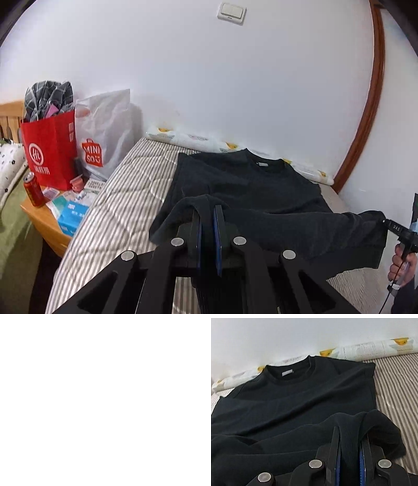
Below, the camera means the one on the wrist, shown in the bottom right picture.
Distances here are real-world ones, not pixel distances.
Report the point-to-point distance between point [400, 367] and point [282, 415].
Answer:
314 millimetres
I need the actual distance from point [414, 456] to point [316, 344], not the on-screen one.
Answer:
428 millimetres
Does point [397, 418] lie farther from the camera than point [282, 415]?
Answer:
No
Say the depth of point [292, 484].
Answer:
68 millimetres
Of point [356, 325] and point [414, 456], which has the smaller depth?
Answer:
Point [414, 456]
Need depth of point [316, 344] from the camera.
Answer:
509 millimetres
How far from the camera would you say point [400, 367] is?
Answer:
388 millimetres
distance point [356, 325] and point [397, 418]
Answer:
320 millimetres
